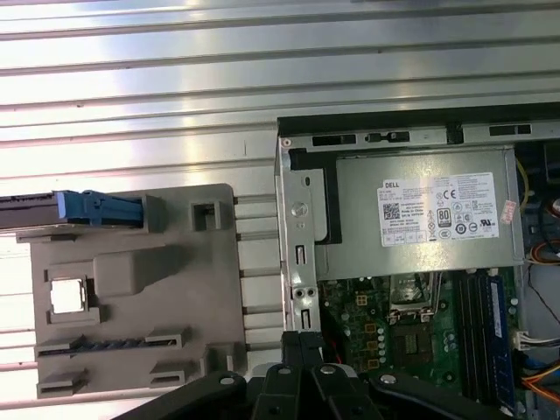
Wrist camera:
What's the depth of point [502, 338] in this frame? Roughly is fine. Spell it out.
Three hundred thirty-seven millimetres
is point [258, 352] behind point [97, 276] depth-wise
Yes
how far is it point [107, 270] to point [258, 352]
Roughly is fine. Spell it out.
Two hundred four millimetres
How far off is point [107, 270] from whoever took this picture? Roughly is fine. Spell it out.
Two hundred twenty-eight millimetres
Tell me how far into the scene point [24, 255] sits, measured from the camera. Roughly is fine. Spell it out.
Three hundred seventy-one millimetres
